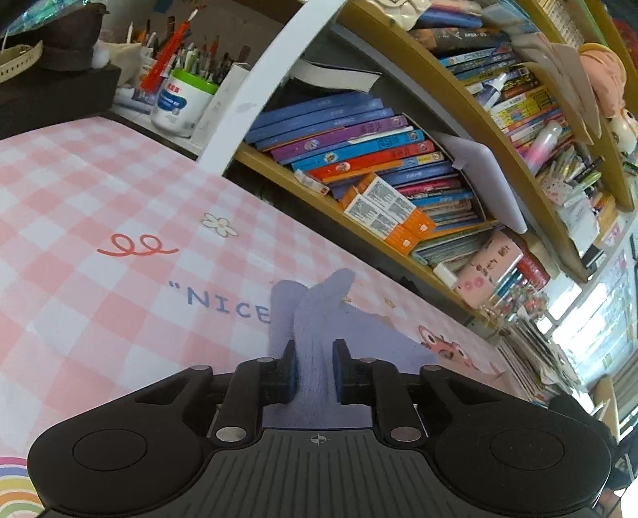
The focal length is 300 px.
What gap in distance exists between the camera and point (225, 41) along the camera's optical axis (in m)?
0.450

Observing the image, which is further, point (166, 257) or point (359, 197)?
point (359, 197)

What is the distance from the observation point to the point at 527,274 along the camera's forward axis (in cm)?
66.2

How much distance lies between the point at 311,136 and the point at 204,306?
366mm

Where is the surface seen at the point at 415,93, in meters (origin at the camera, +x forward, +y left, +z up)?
(0.455, -0.177, 0.335)

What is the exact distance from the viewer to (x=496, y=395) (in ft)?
0.229

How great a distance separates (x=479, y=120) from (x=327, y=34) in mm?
330

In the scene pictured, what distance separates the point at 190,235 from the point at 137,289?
8.8 centimetres

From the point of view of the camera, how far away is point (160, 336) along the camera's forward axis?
0.140m

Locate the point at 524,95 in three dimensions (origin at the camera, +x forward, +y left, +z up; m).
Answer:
(0.417, -0.419, 0.368)

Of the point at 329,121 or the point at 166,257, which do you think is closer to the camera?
the point at 166,257

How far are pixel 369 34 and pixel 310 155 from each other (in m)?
0.239

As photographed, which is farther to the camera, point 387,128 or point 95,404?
point 387,128

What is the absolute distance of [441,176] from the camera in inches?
19.67

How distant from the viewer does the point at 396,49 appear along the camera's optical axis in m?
0.360

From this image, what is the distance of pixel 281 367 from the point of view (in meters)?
0.097

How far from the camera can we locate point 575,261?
0.569 m

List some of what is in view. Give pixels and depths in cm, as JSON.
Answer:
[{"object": "bookshelf", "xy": [372, 238], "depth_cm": 47.8}, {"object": "pink checked mat", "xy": [100, 191], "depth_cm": 18.8}, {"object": "green lid", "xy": [195, 81], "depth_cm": 35.3}]
